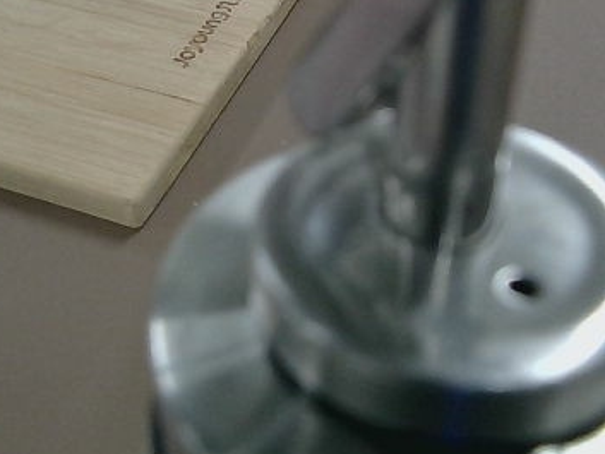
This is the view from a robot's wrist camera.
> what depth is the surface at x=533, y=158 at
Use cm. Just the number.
14.6
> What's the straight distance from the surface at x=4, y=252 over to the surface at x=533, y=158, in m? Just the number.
0.234
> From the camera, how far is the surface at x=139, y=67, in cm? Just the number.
36.5
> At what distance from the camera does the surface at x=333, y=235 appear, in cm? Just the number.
13.6
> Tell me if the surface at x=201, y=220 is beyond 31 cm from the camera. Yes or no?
No.
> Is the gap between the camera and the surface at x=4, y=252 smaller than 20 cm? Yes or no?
No.
